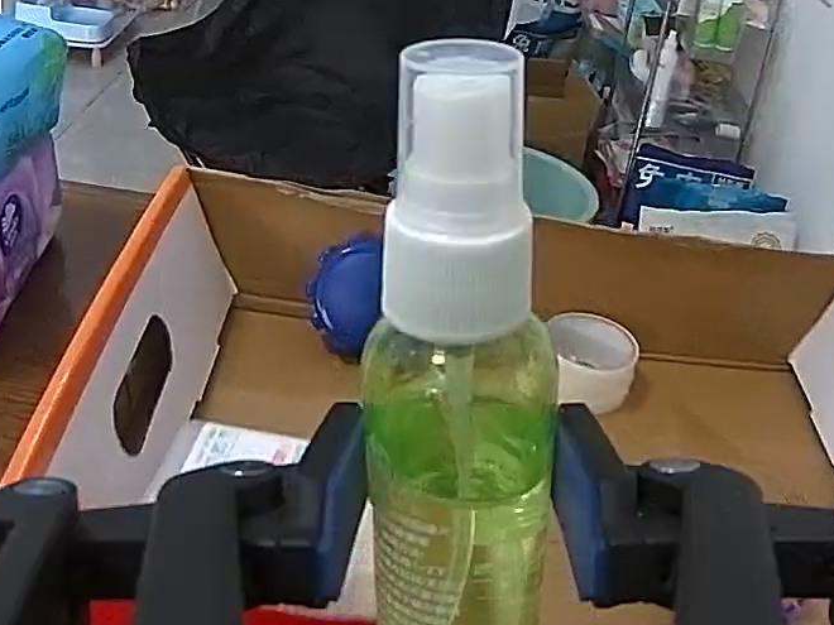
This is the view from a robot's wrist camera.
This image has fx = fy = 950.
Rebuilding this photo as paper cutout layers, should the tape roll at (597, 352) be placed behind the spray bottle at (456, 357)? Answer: yes
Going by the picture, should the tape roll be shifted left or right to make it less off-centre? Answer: left
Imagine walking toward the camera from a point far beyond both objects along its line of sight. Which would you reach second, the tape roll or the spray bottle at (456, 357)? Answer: the spray bottle
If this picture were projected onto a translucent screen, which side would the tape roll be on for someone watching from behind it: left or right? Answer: left
